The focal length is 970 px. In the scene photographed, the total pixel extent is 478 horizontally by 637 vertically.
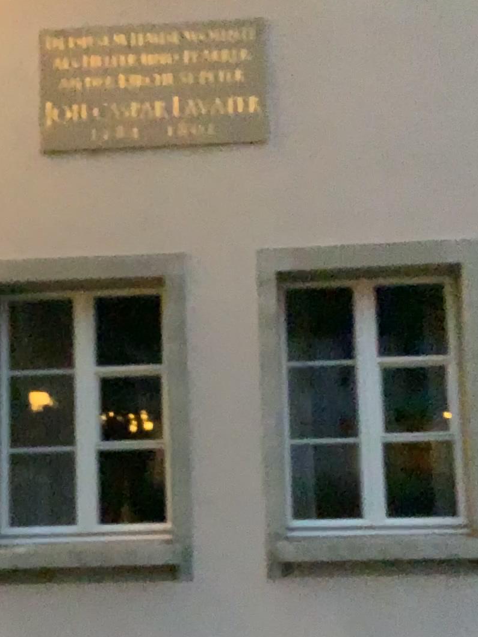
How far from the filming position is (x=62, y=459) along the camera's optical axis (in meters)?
4.84

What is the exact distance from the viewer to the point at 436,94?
5.05m

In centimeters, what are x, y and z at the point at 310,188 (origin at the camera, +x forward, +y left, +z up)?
(491, -35, 64)

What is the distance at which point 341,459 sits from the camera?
15.8 feet

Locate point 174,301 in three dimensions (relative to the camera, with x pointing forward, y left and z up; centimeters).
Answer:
(482, 32, 8)

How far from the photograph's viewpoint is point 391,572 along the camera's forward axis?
14.8 feet

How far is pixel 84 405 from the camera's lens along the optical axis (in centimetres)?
489

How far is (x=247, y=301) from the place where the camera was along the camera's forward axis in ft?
15.8

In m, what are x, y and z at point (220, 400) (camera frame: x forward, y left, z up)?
(4.69, 0.09, -0.40)

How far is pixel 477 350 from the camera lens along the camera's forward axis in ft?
15.5

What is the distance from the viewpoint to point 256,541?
179 inches

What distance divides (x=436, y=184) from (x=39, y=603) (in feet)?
9.28

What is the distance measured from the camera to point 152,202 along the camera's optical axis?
4913mm

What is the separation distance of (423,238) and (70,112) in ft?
6.22
